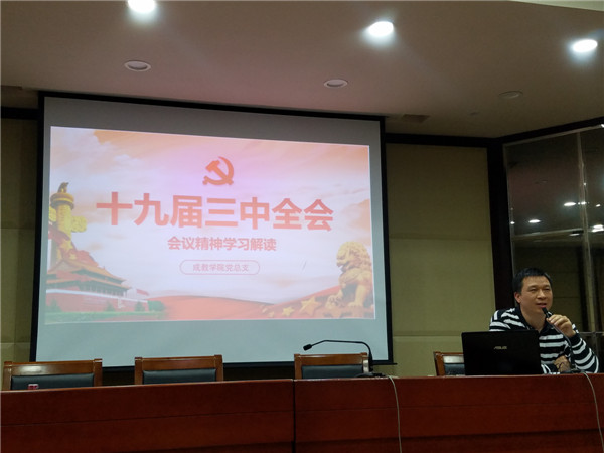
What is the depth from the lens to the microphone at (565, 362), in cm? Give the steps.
Edges: (546, 308), (560, 373)
Physical span across the view: about 30.4 cm
Apparent span = sqrt((560 - 546)^2 + (373 - 308)^2) = 66 px
Focal length: about 450 px
Distance = focal length * physical span / apparent span = 450 * 30.4 / 66 = 207.3 cm
